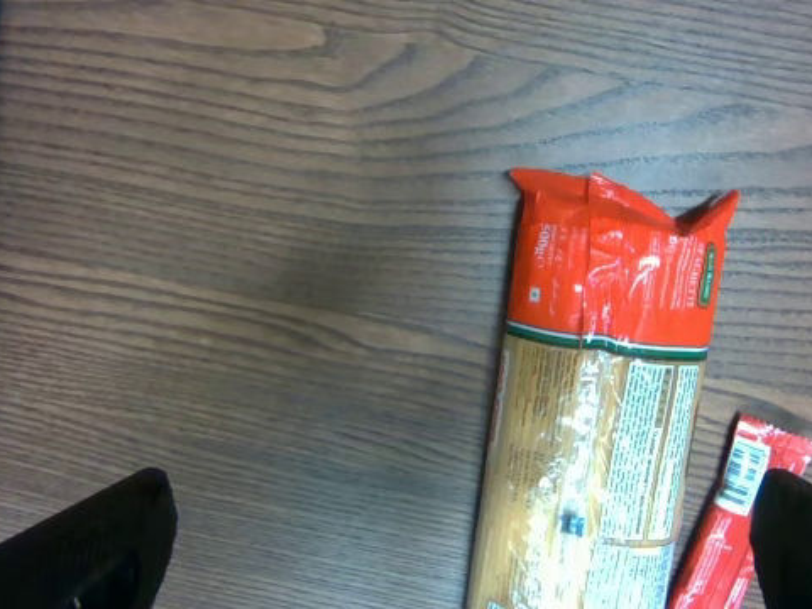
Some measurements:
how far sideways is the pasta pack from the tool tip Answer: Right 5.9 centimeters
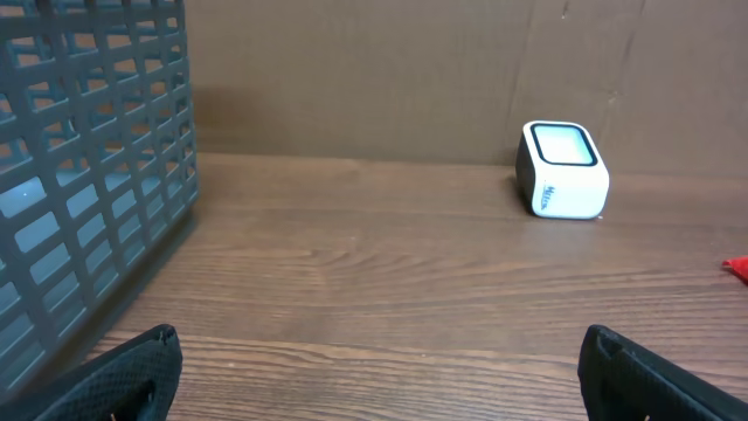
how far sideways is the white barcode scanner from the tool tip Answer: Right 22.3 centimeters
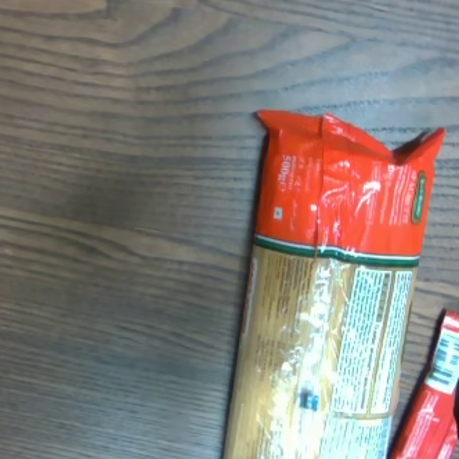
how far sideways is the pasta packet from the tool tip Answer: Right 5.8 centimeters
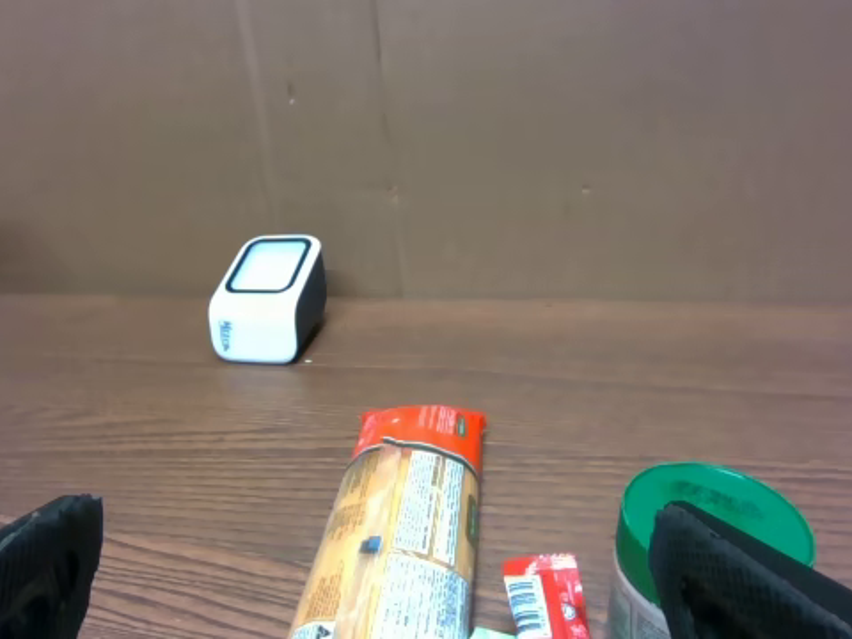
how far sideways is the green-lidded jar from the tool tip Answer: Right 14.4 centimeters
